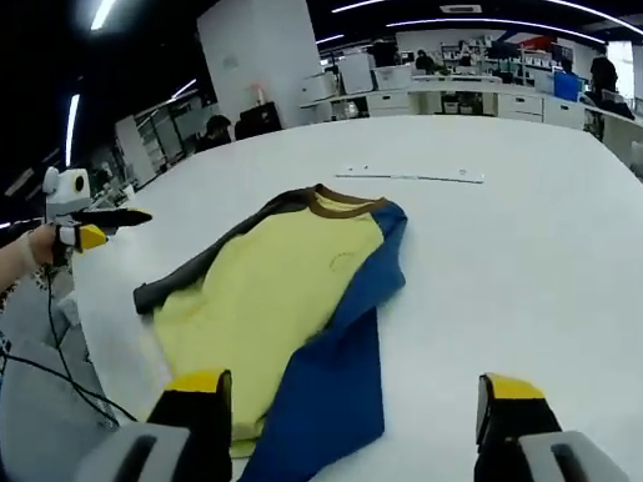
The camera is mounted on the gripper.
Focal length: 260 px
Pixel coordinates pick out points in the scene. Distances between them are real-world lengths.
Pixel 345,407 lies at a distance from pixel 331,291 of about 12.4 cm.
Pixel 333,241 lies at a distance from pixel 150,300 of about 27.7 cm.
Pixel 413,101 lies at a distance from pixel 179,391 of about 253.0 cm.
Between pixel 179,391 and pixel 413,101, the one that comes first in depth is pixel 179,391.
The distance from the camera to pixel 150,300 is 31.5 cm.
By my estimate, pixel 345,407 is 15.5 cm from the camera.
